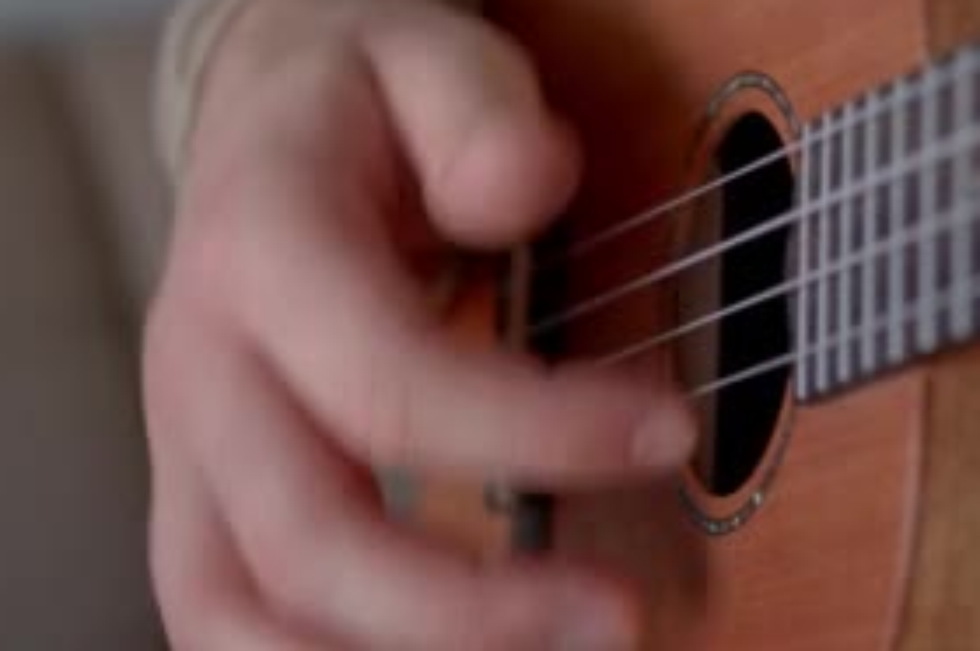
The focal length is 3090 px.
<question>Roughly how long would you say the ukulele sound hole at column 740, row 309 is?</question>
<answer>6.0 centimeters</answer>
